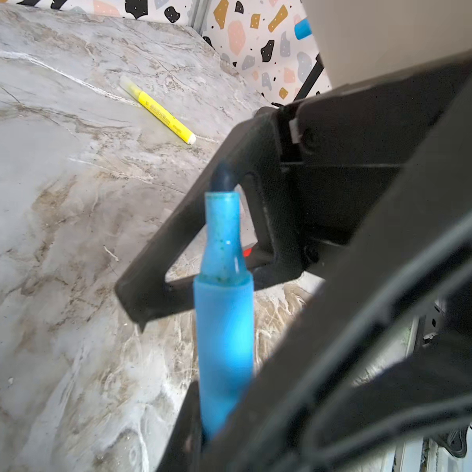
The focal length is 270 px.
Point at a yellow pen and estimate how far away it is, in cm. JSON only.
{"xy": [154, 107], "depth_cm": 37.6}
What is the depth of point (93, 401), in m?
0.183
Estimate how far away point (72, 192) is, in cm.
26.1
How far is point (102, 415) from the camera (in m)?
0.181
